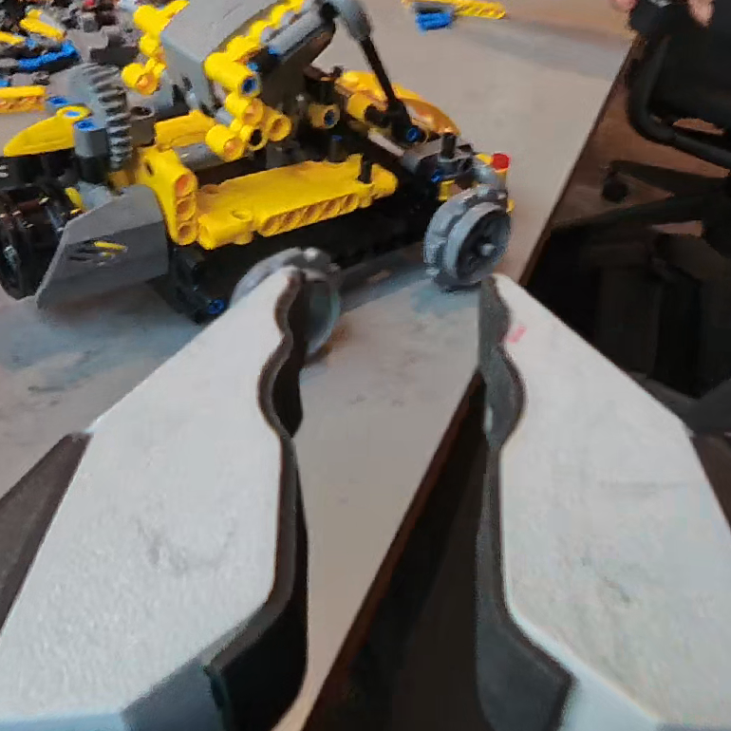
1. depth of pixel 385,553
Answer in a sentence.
Along the camera's viewing axis, pixel 385,553 is 0.194 meters out.
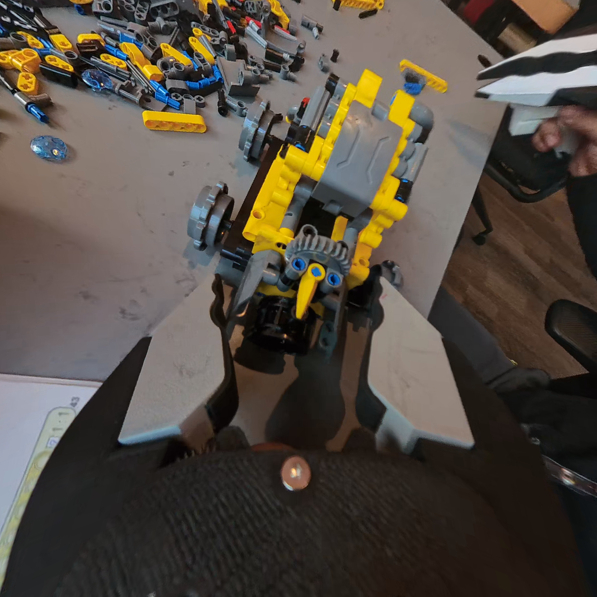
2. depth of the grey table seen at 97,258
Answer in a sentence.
Along the camera's viewing axis, the grey table seen at 97,258 is 0.136 meters out.
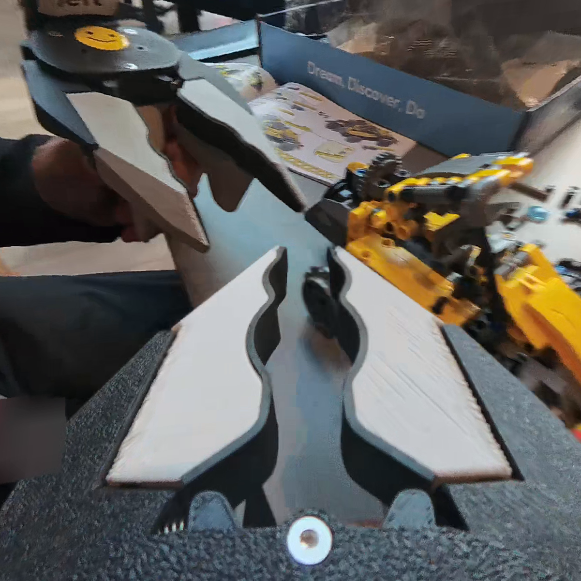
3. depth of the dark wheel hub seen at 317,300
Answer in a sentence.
Along the camera's viewing axis, the dark wheel hub seen at 317,300 is 0.206 meters out.
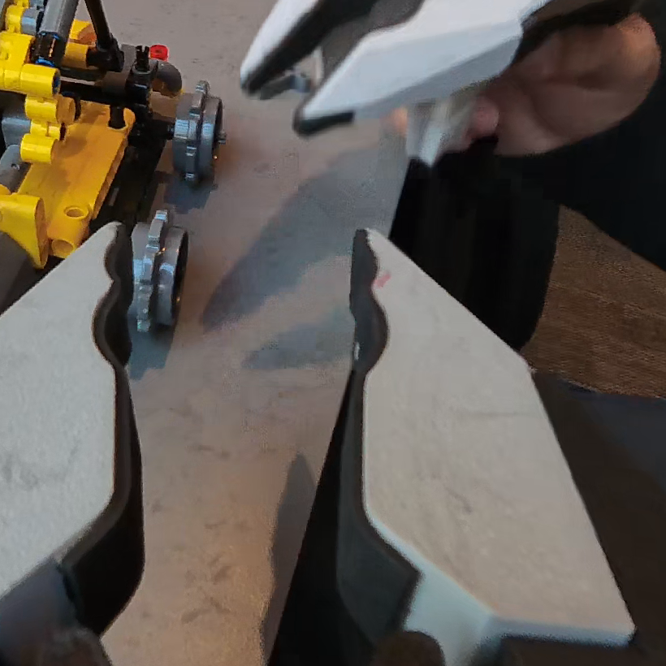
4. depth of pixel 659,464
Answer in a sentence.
Along the camera's viewing axis, pixel 659,464 is 0.357 meters out.
